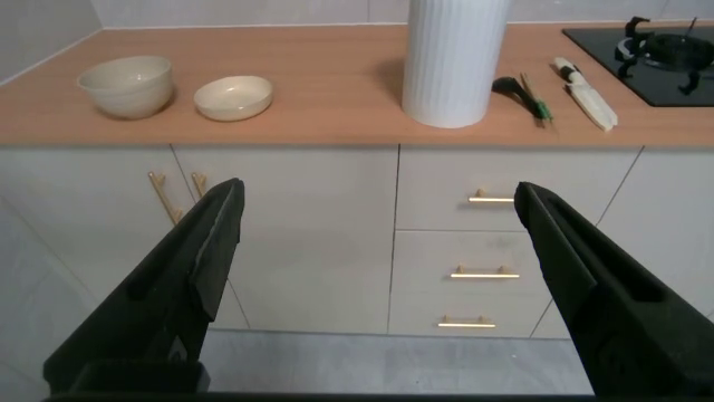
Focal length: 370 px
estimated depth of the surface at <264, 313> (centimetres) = 95.4
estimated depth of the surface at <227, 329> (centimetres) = 112.3
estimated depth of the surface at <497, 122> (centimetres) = 56.7
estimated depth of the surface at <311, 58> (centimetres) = 79.3
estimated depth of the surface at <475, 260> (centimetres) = 75.9
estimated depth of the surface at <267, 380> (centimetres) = 101.8
